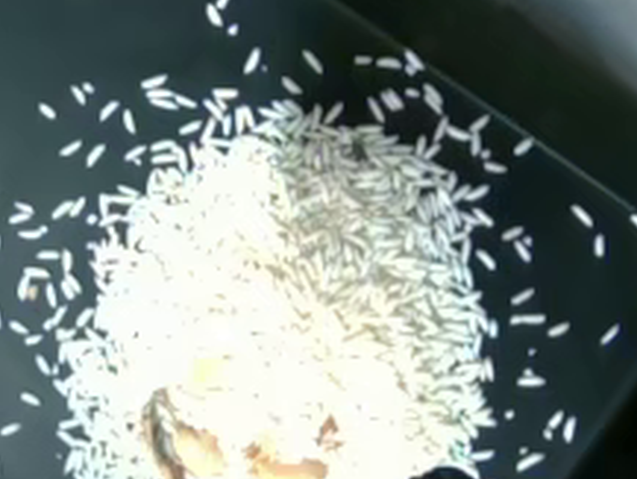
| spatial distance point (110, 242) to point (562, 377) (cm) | 12.1 |
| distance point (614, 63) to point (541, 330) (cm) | 7.0 |
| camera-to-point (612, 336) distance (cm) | 26.4 |
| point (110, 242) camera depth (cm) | 24.4 |
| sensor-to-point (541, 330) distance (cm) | 26.1 |
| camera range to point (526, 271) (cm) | 26.0 |
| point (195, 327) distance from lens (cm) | 24.4 |
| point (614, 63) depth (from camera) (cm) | 24.7 |
